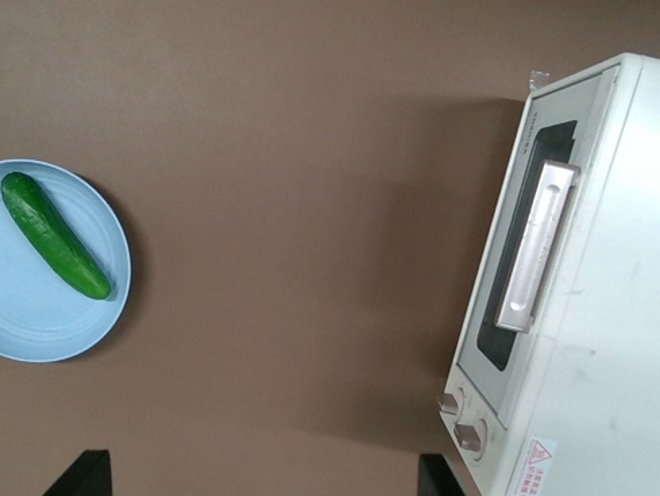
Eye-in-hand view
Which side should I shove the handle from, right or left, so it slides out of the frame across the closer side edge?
left
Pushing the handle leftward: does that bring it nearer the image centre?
yes
